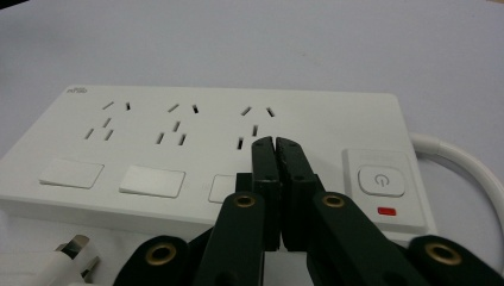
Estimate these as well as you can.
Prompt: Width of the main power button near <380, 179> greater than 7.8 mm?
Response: yes

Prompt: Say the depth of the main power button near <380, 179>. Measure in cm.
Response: 10.9 cm

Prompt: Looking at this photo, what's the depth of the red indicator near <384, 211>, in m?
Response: 0.100 m

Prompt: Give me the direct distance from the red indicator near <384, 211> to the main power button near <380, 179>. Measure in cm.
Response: 1.5 cm

